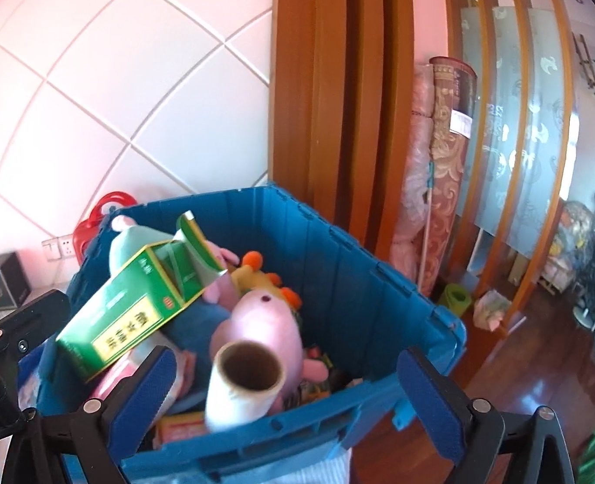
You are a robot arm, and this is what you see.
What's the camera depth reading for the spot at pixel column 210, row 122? 29.2 in
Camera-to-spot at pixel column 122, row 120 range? 24.5 in
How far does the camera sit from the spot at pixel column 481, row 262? 48.9 in
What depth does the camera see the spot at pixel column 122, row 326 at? 6.5 in
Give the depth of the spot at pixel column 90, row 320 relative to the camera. 6.4 in
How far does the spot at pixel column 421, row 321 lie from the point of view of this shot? 10.1 in
